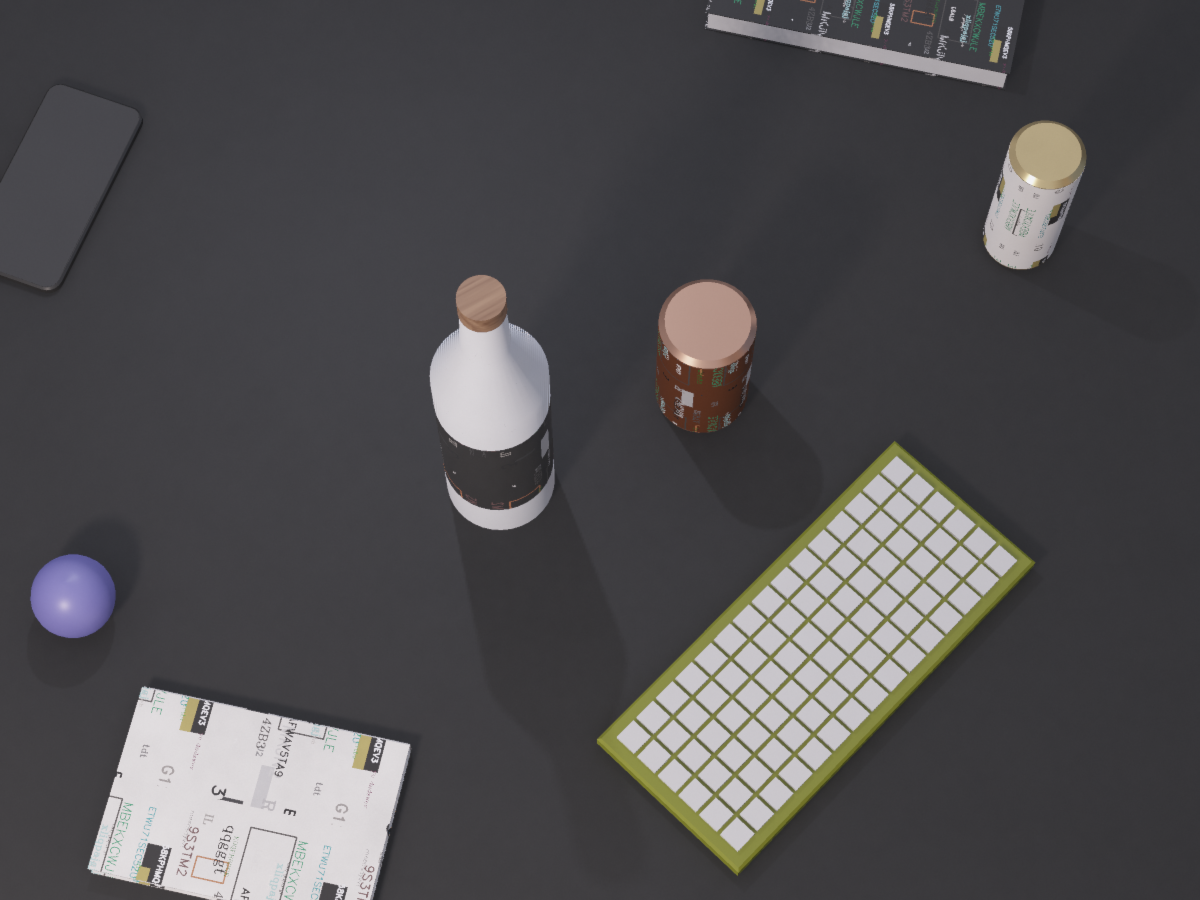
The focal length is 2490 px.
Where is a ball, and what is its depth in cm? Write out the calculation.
Position in the image: (73, 596)
Edges: (31, 596), (115, 596)
Size in pixels = 115 - 31 = 84 px
Actual size ~ 5.5 cm
Depth = focal length * actual size / size in pixels = 2490 * 5.5 / 84 = 163.0 cm
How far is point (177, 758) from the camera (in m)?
1.67
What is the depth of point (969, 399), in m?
1.78
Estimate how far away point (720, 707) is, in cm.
168.1
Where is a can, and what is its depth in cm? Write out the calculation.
Position in the image: (704, 355)
Edges: (657, 349), (751, 362)
Size in pixels = sqrt((751 - 657)**2 + (362 - 349)**2) = 95 px
Actual size ~ 6.4 cm
Depth = focal length * actual size / size in pixels = 2490 * 6.4 / 95 = 167.7 cm
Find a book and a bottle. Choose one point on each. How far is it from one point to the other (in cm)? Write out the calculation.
Book: at (248, 804), depth ~ 165.8 cm
Bottle: at (493, 412), depth ~ 156.0 cm
Difference in the image plane ~ 30.9 cm
Depth difference = 165.8 - 156.0 = 9.8 cm
Total distance = sqrt(difference in the image plane**2 + depth difference**2) = sqrt(30.9**2 + 9.8**2) = 32.4 cm
